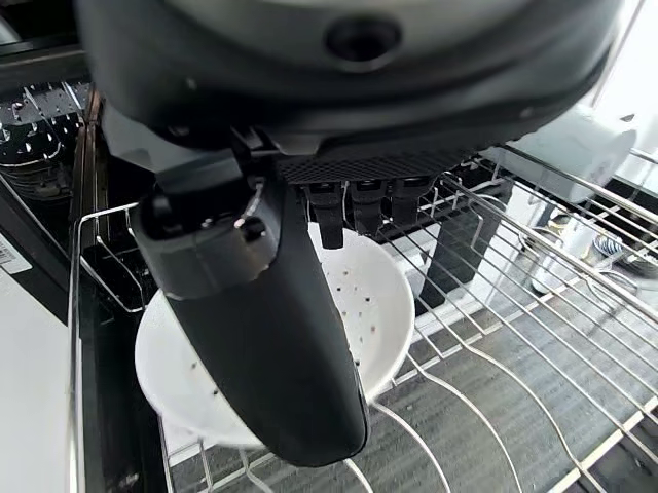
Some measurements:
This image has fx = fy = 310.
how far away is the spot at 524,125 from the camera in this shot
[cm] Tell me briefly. 5.2 centimetres from the camera.
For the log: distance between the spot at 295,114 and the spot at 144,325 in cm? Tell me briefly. I'd say 22.0 centimetres.
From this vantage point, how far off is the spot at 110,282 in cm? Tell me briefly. It's 24.7 centimetres away.
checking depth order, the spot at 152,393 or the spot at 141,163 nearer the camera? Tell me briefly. The spot at 141,163.
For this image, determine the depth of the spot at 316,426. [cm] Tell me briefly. The spot at 316,426 sits about 8.3 centimetres away.
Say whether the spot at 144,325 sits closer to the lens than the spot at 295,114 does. no
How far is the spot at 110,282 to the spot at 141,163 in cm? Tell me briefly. The distance is about 23.8 centimetres.
